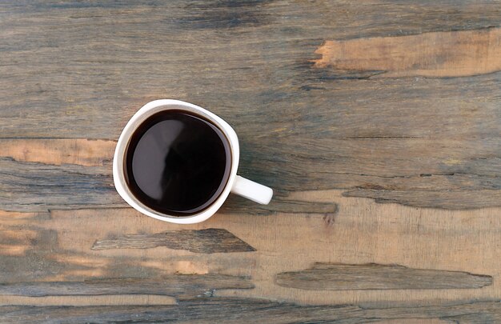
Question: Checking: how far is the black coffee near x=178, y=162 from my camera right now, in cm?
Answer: around 50.1 cm

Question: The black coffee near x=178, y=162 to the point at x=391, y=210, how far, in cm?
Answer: around 16.9 cm

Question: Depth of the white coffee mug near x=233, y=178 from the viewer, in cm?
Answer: around 47.6 cm

